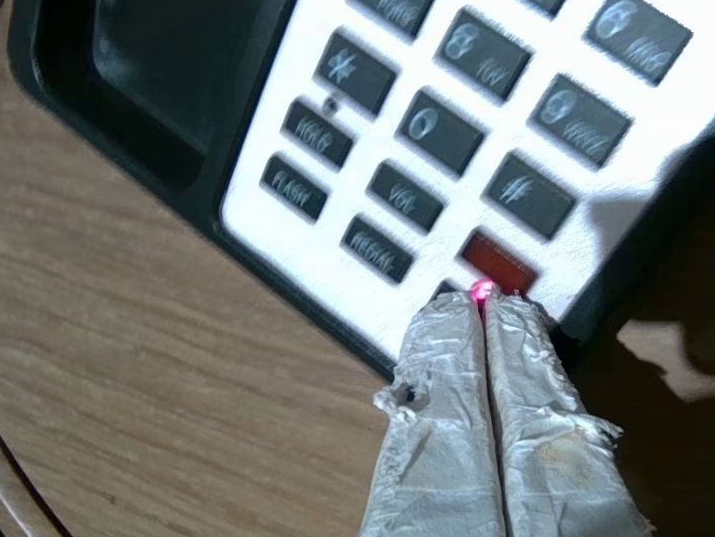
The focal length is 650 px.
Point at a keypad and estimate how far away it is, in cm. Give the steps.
Pixel: (355, 71)
Edges: (325, 50), (386, 95)
Span in pixels = √((386 - 325)² + (95 - 50)²) = 76 px
Real span ≈ 1.3 cm
Distance = focal length · real span / span in pixels = 650 · 1.3 / 76 = 11.1 cm
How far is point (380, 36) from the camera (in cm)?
10.6
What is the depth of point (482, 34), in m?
0.10
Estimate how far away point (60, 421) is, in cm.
20.9
